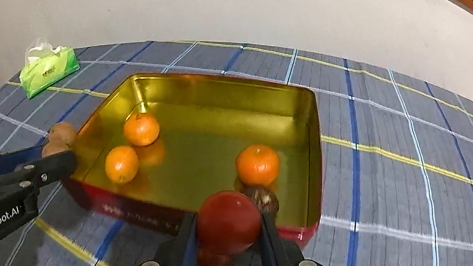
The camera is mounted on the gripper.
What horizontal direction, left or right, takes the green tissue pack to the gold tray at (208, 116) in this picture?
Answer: right
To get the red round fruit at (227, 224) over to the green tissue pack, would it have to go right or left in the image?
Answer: left
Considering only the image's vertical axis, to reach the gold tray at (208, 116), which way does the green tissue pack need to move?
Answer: down
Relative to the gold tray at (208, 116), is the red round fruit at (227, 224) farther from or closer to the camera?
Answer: closer
